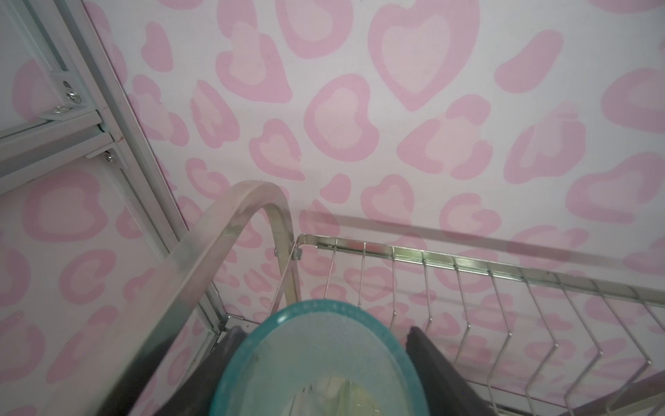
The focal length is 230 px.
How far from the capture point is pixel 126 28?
0.20 meters

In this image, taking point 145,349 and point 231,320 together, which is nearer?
point 145,349

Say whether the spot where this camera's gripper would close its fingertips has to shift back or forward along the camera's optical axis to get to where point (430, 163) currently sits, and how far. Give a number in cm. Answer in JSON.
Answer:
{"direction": "forward", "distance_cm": 12.2}

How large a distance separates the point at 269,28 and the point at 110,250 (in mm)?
301

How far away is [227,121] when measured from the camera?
23.7 cm

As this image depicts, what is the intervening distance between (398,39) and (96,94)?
27.3cm

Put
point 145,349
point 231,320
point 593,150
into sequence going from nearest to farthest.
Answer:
point 145,349 → point 593,150 → point 231,320

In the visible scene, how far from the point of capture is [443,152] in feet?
0.68

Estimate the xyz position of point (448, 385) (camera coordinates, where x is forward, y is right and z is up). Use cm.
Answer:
(6.4, 3.5, -4.6)

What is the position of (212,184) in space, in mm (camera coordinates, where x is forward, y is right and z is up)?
(292, -139, 28)

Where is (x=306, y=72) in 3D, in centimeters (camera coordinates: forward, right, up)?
(19.6, -1.4, 10.7)

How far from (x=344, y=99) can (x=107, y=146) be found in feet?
0.79

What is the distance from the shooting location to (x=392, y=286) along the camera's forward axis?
0.32 metres

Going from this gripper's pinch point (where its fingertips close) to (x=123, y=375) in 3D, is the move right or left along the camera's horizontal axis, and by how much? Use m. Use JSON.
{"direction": "left", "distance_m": 0.045}

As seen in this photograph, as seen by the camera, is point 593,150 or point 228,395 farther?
point 593,150

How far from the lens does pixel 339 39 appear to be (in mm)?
178

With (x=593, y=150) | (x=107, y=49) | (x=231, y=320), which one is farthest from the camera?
(x=231, y=320)

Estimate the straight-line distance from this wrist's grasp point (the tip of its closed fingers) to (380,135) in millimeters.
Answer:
172

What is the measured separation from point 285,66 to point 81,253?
290 millimetres

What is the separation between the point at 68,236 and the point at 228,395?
0.980ft

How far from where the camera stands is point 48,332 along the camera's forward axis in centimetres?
23.9

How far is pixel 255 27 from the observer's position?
0.608ft

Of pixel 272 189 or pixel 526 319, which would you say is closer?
pixel 272 189

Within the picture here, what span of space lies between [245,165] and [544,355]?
0.47m

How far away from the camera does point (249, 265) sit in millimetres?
380

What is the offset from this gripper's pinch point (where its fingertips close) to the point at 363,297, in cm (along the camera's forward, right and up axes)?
(26.0, 6.2, -7.7)

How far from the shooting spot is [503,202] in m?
0.22
